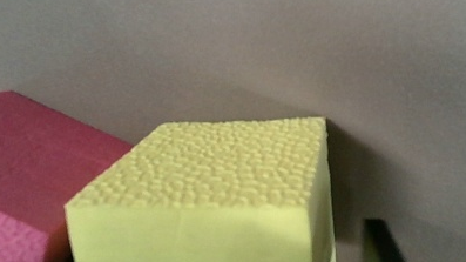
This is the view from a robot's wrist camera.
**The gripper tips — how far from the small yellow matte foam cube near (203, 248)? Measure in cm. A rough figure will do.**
7

